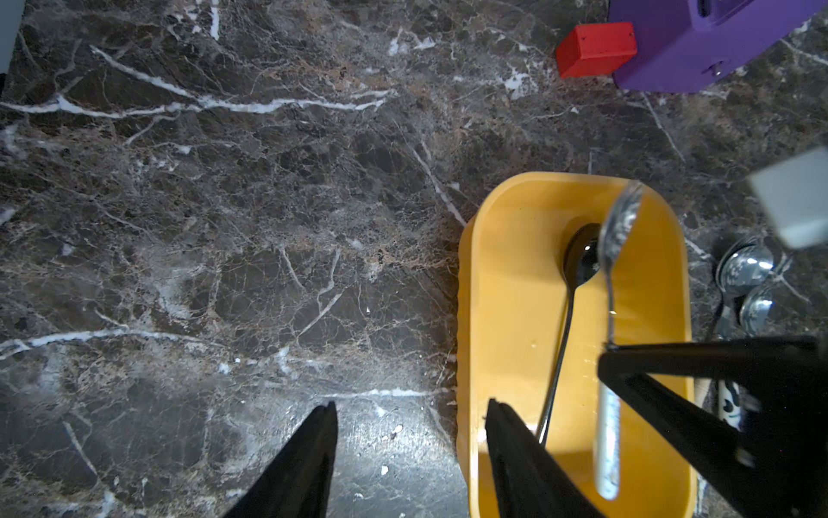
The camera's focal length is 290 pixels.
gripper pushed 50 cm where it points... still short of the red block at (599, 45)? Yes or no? No.
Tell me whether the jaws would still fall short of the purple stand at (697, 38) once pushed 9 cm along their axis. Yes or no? Yes.
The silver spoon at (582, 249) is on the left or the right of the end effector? From what I can see, right.
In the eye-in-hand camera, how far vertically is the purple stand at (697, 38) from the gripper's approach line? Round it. Should be 13 cm up.
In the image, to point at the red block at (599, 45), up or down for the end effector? Up, as the camera sees it.
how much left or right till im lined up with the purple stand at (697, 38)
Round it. Maybe 24 cm right.
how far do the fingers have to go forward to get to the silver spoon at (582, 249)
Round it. Approx. 15 cm.
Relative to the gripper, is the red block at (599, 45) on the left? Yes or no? No.
